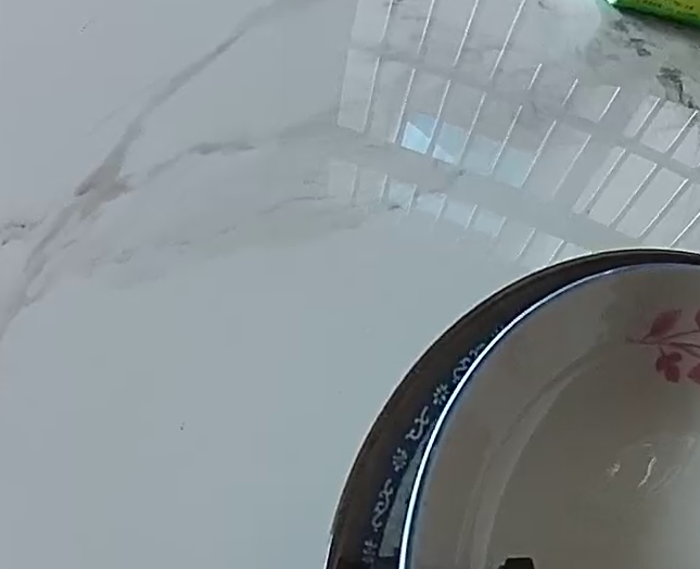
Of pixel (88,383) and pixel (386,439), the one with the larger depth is pixel (88,383).
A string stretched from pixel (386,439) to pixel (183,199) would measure 0.105 m.
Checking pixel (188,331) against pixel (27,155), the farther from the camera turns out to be pixel (27,155).
